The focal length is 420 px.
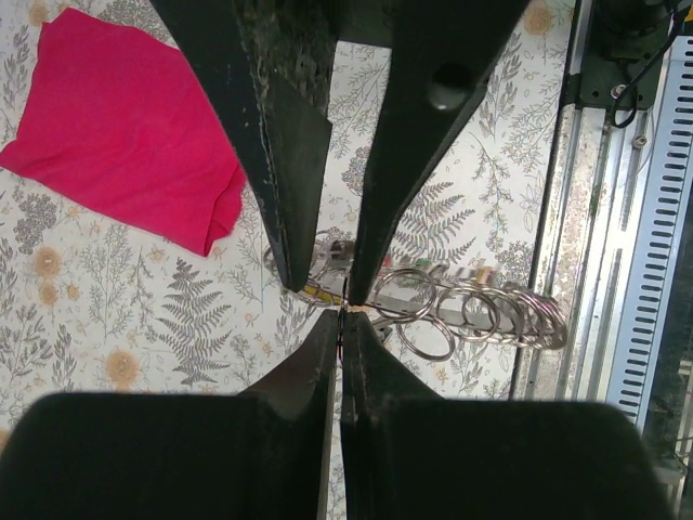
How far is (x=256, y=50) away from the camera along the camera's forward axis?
76mm

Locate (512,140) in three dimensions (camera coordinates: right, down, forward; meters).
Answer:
(0.172, -0.132, 0.439)

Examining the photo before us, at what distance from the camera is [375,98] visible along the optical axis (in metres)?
0.463

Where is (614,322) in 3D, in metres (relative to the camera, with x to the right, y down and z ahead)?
(0.273, 0.058, 0.428)

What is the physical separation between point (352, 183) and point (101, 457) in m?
0.454

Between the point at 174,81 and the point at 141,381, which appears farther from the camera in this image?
the point at 141,381

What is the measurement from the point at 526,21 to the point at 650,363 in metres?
0.374

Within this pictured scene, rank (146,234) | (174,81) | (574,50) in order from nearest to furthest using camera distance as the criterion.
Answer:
(574,50) < (174,81) < (146,234)

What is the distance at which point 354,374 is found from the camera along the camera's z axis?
8.9 centimetres

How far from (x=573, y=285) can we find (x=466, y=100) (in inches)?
16.61

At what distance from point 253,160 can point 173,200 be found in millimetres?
437

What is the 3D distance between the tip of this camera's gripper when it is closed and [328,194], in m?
0.343

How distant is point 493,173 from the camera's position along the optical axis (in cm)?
44.4

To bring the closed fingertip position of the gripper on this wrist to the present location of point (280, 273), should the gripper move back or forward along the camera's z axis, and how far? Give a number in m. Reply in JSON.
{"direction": "back", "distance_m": 0.022}

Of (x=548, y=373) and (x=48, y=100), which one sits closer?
(x=548, y=373)

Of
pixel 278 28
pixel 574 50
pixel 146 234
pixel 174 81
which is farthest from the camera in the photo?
pixel 146 234

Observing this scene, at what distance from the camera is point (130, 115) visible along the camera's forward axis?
497mm

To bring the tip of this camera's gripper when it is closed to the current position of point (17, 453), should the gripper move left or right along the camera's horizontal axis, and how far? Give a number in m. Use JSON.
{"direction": "left", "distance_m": 0.021}

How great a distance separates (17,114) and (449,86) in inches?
26.64

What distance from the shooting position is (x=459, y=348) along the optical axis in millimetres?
457

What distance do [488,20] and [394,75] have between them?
0.057 feet

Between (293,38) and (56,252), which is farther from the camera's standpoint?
(56,252)

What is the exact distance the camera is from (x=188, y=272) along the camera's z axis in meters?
0.511

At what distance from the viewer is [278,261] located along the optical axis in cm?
12.3

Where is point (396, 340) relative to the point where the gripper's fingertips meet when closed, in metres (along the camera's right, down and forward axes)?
(0.057, 0.065, 0.320)

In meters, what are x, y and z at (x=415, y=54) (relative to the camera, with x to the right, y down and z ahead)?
(0.011, -0.034, 0.068)

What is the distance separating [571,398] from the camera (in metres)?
0.439
